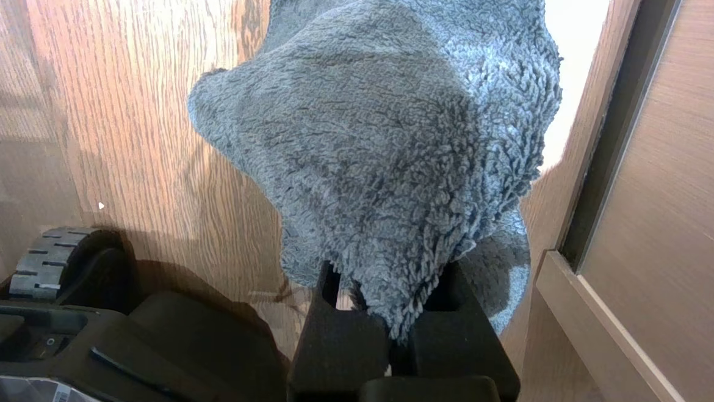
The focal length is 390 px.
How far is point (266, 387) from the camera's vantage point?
49.5cm

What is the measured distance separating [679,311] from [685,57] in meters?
0.212

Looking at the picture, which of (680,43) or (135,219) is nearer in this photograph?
(680,43)

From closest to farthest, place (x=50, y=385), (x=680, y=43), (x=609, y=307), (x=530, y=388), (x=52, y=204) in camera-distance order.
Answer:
(x=50, y=385), (x=680, y=43), (x=609, y=307), (x=52, y=204), (x=530, y=388)

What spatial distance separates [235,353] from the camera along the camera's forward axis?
0.486 m

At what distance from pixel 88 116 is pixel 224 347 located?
0.317 metres

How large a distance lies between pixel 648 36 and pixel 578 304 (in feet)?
0.923

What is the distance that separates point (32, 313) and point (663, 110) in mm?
599

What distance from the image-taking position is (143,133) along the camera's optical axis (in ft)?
1.485

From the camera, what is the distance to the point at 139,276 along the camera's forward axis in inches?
21.27

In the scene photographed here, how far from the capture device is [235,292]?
1.818 ft

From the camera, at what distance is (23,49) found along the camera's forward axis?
41.0cm

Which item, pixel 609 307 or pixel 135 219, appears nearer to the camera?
pixel 609 307

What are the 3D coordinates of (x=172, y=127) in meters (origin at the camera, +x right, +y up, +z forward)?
(-0.217, 0.087, 0.450)

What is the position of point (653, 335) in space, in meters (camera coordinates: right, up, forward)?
(0.260, -0.118, 0.345)

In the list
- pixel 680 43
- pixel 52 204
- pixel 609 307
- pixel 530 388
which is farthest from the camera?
pixel 530 388

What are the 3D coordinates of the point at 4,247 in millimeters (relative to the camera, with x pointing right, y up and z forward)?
(-484, -64, 518)

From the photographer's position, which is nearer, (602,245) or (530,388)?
(602,245)

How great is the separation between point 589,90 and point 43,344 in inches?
23.58

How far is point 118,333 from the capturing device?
33.7 cm

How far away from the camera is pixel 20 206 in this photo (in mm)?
491

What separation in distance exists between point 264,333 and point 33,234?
0.341 metres

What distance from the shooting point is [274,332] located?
0.589 m
